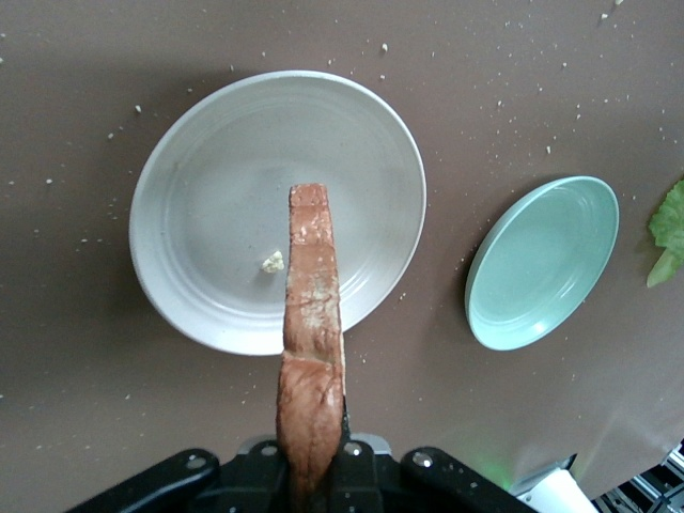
<question>Tell me by how much the spot at (478, 142) is farther from the camera than the spot at (204, 95). [millimetres] Digits only.</question>
<answer>105</answer>
<question>Tell me how much more distant the spot at (369, 421) is than the small crumb seen at (274, 261). [millimetres] Digits only.</question>
<answer>158</answer>
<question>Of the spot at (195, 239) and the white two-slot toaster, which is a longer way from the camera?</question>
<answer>No white two-slot toaster in view</answer>
<question>Estimate depth: the slice. [millimetres] Digits only.</question>
<answer>123</answer>
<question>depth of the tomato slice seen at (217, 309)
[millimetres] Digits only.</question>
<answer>Not in view</answer>
<question>I'd like to know which is nearer the camera: the spot at (519, 461) or the spot at (297, 237).</question>
<answer>spot at (297, 237)</answer>
<question>Give a pixel on a beige plate, and its distance along the optical axis in millimetres.</question>
<answer>(192, 203), 256 mm</answer>
